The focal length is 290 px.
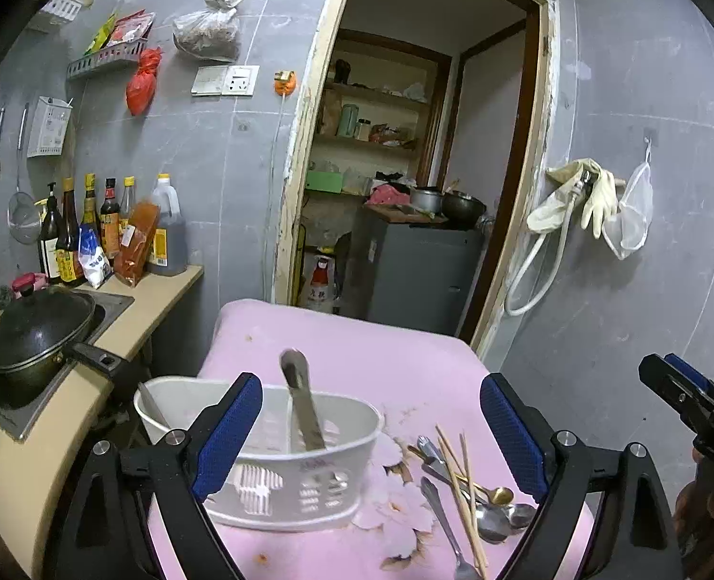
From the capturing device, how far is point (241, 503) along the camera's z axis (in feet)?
0.569

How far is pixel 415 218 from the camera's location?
47.00 inches

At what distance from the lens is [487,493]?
25.3 cm

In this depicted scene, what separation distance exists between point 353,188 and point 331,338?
1623 millimetres

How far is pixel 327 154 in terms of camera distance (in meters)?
1.890

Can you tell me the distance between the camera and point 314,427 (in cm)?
22.9

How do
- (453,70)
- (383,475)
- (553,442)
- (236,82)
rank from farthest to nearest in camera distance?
(453,70) → (236,82) → (383,475) → (553,442)

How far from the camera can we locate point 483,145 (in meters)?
1.299

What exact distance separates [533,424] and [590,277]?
0.860 meters

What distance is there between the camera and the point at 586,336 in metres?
0.648

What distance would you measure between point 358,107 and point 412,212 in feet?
3.545

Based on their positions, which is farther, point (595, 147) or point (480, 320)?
point (480, 320)

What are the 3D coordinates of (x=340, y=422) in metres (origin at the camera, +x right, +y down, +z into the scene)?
(-0.015, 0.112, 0.230)

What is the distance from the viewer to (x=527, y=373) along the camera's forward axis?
0.881m

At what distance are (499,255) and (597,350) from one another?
1.544 ft

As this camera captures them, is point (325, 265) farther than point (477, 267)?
Yes

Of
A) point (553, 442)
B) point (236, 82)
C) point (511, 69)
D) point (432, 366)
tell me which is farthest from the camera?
point (511, 69)

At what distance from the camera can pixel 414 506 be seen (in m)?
0.242

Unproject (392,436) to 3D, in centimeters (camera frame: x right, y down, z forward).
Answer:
(4.3, 18.4, 33.4)

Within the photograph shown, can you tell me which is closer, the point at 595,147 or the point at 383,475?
the point at 383,475

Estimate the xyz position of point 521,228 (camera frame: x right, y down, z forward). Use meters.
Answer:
(0.530, -0.205, 0.828)

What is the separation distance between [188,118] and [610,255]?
118.9cm

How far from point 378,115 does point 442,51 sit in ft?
2.349
